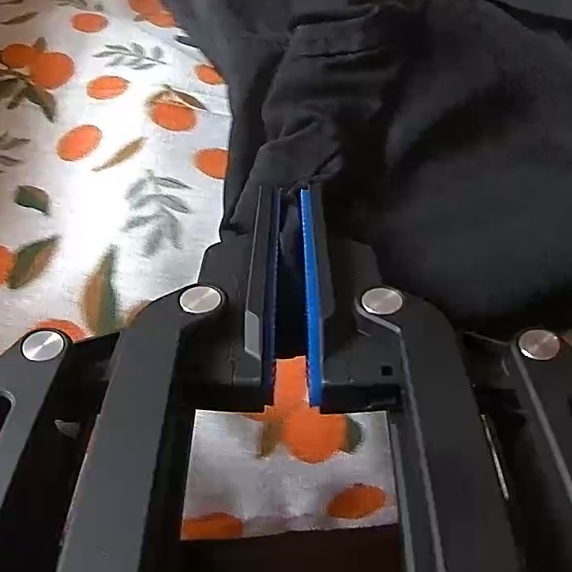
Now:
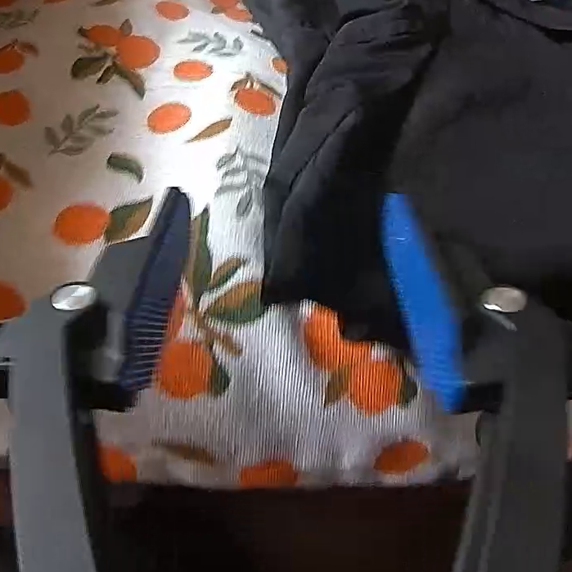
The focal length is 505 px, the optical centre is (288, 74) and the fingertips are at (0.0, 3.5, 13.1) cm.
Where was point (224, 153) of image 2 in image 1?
[135, 179]
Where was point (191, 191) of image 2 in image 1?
[98, 225]
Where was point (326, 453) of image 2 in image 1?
[271, 503]
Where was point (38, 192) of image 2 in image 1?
out of view
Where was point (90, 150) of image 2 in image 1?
out of view
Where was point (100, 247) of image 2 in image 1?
[3, 293]
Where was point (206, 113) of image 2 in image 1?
[119, 134]
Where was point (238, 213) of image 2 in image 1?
[147, 249]
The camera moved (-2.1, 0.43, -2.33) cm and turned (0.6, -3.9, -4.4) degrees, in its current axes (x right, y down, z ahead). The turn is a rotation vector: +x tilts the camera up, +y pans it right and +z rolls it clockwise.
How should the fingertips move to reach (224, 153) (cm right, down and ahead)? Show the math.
Same point in image 1: (135, 179)
Lens distortion: too large to triangulate
Estimated depth: about 20.3 cm
Right of the camera = (x - centre x) * depth / focal length = (224 - 288) * 20.3 / 505 = -2.6 cm
Down from the camera = (y - centre y) * depth / focal length = (153 - 74) * 20.3 / 505 = 3.2 cm
Offset = (right, down, depth) - fingertips = (-2.6, 3.2, 20.3) - (0.0, 3.5, 13.1) = (-2.6, -0.3, 7.2) cm
Would the fingertips close on that exact spot? no
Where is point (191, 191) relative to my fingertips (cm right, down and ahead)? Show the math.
Same point in image 1: (98, 225)
Lens distortion: too large to triangulate
Estimated depth: about 18.5 cm
Right of the camera = (x - centre x) * depth / focal length = (191 - 288) * 18.5 / 505 = -3.6 cm
Down from the camera = (y - centre y) * depth / focal length = (191 - 74) * 18.5 / 505 = 4.3 cm
Offset = (right, down, depth) - fingertips = (-3.6, 4.3, 18.5) - (0.0, 3.5, 13.1) = (-3.6, 0.8, 5.4) cm
Would the fingertips close on that exact spot? no
